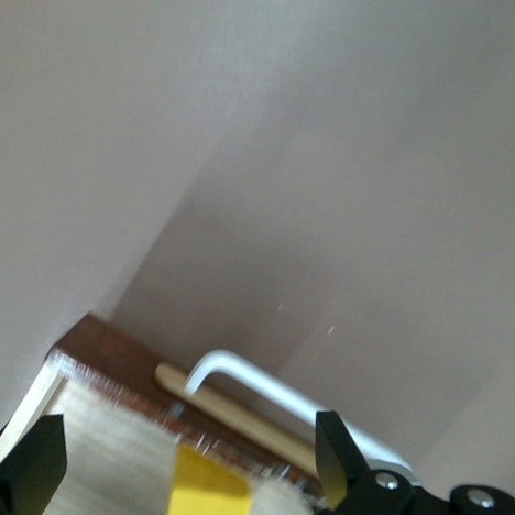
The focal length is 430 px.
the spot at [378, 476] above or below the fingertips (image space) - below
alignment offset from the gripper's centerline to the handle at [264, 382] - right 1.6 in / down 1.0 in
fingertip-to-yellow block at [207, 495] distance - 4.7 in
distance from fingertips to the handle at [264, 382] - 4.3 in
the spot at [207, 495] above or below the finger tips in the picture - below
